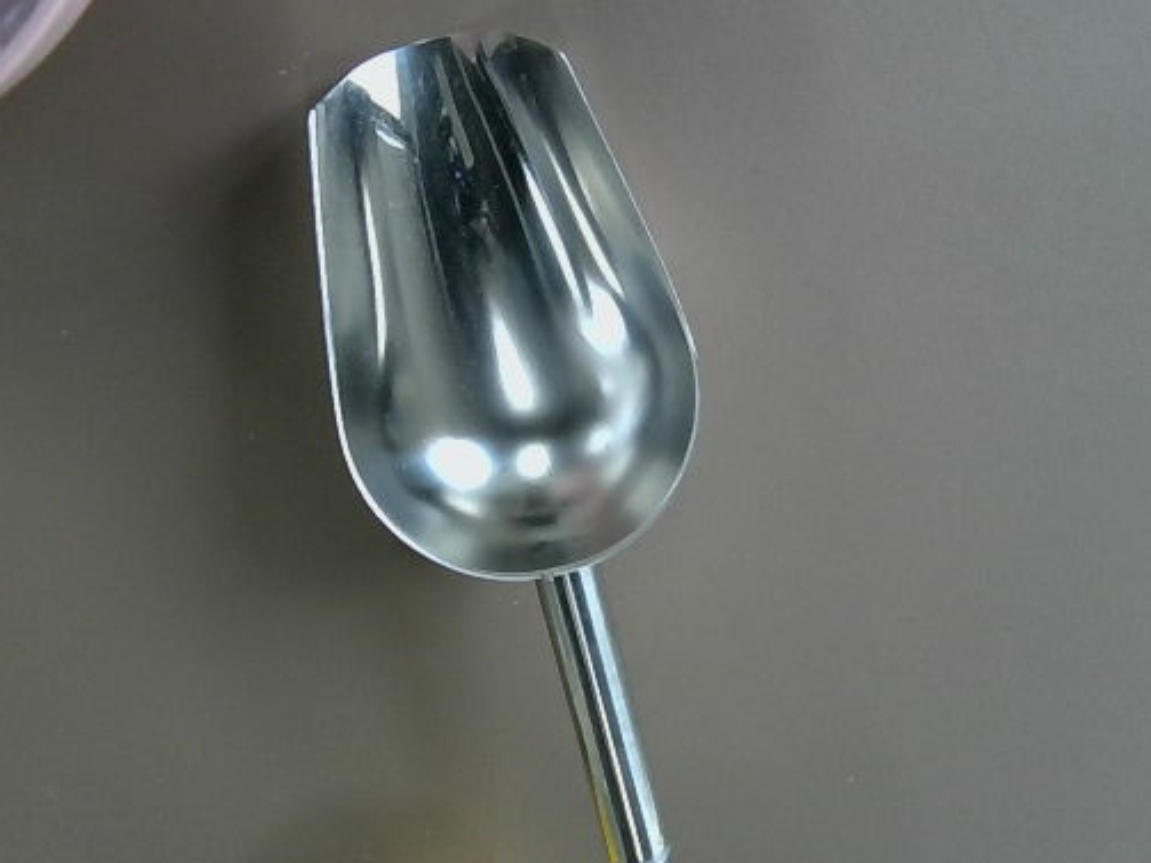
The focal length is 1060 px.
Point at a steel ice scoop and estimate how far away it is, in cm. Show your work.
Location: (504, 358)
Endpoints: (352, 476), (693, 436)
Apparent span = sqrt((693 - 352)^2 + (476 - 436)^2) = 343 px
Physical span: about 9.2 cm
Distance = focal length * physical span / apparent span = 1060 * 9.2 / 343 = 28.4 cm
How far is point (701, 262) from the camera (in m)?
0.315
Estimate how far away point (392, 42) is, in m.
0.292
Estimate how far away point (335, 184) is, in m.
0.278
